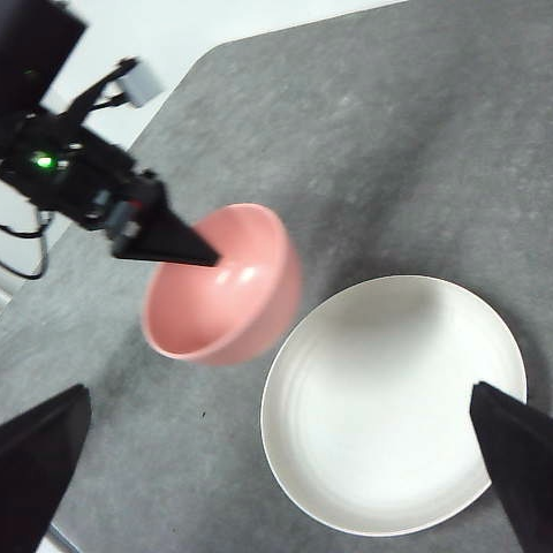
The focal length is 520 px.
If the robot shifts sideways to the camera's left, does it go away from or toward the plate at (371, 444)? away from
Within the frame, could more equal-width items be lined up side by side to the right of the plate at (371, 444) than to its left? no
